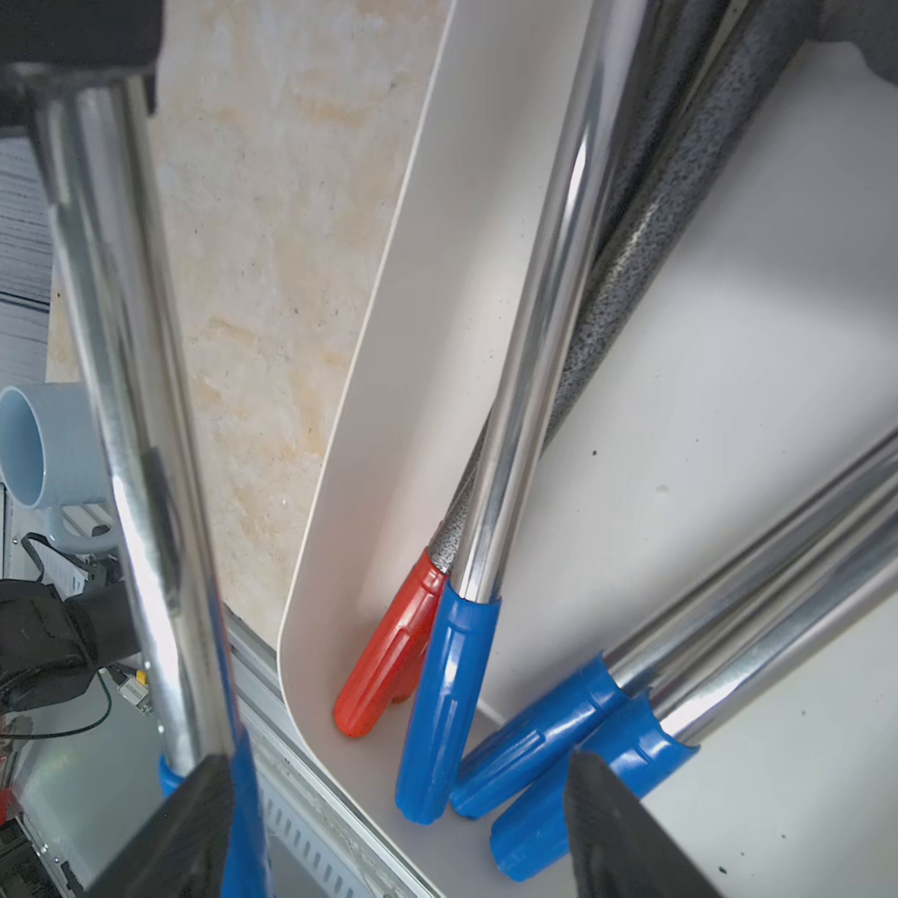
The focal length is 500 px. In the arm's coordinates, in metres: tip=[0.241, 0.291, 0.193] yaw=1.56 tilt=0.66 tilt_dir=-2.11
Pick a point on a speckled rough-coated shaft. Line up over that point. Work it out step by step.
Speckled rough-coated shaft: pixel (773, 29)
Going straight down, the gripper lands at: (609, 541)
Gap right in the image ≈ 0.044 m
Gap up in the image ≈ 0.167 m
Image right, in the arm's axes = (cos(yaw), sin(yaw)) = (cos(1.56), sin(1.56)) = (0.011, 1.000)
Image up, in the arm's axes = (-sin(yaw), cos(yaw)) = (-1.000, 0.011)
Move = gap right × image right + gap up × image up = 0.044 × (0.011, 1.000) + 0.167 × (-1.000, 0.011) = (-0.167, 0.046) m
Target = tip + move = (0.241, 0.291) + (-0.167, 0.046) = (0.074, 0.337) m
Length of the move = √((-0.167)² + 0.046²) = 0.173 m
Lined up to begin with (within 0.02 m)? 0.173 ≥ 0.02, so no
